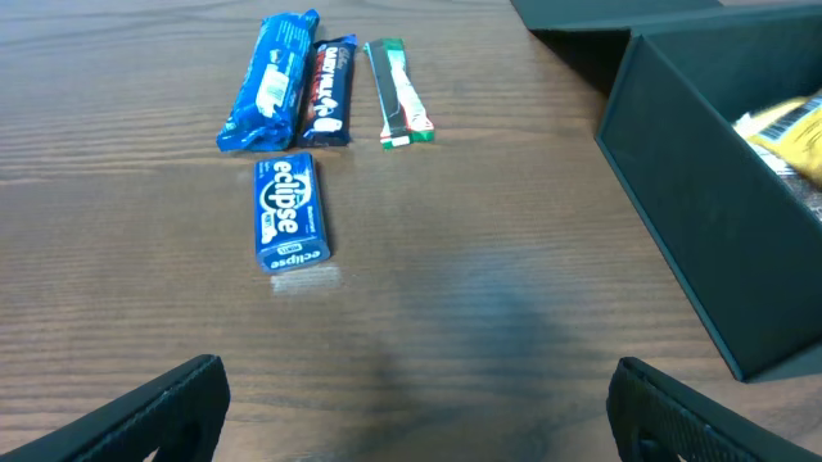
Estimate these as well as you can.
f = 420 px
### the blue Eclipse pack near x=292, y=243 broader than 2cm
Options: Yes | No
Yes

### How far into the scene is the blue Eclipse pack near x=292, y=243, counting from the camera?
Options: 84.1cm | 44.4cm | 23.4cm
23.4cm

